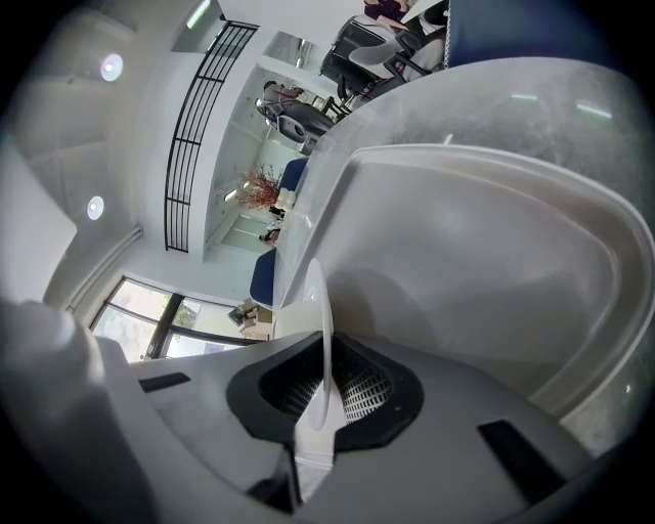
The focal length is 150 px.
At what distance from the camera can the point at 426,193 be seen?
0.102 meters

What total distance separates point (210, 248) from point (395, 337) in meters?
5.886

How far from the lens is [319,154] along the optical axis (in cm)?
53.3

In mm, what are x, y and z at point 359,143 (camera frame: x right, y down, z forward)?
(54, -216, 251)

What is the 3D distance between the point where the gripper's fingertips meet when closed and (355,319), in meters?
0.044

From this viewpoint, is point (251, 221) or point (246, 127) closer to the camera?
point (246, 127)

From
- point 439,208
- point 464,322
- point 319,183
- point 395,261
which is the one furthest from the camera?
point 319,183

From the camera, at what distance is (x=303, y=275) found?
278 mm

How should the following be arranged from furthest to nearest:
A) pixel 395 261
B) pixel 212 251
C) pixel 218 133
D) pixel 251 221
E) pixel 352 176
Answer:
pixel 251 221
pixel 212 251
pixel 218 133
pixel 352 176
pixel 395 261

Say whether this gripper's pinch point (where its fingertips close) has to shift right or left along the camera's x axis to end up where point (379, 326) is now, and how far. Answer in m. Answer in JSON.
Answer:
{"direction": "right", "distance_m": 0.045}

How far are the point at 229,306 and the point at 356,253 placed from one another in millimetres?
4785

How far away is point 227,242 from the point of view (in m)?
4.893

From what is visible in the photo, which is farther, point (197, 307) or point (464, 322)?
point (197, 307)

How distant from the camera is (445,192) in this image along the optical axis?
87 millimetres

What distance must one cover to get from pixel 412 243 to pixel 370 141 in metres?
0.213

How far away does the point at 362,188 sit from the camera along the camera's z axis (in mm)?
183

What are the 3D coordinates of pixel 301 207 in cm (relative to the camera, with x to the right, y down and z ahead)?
(-10.3, -17.6, 51.7)

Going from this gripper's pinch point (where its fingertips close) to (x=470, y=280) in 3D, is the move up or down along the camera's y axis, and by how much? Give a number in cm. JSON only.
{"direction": "up", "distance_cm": 4.1}

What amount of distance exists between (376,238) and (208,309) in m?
4.814

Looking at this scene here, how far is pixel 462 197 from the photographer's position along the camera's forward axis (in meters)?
0.076

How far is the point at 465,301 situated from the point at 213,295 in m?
4.762

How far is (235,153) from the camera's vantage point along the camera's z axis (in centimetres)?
342.3

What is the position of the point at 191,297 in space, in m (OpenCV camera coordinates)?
(-3.758, 1.058, 3.297)

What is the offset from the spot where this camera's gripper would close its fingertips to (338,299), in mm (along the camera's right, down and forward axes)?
(15, -7, 64)

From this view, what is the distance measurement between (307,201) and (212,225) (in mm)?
5213

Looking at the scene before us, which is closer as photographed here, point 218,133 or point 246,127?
point 218,133

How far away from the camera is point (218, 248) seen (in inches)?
179.67
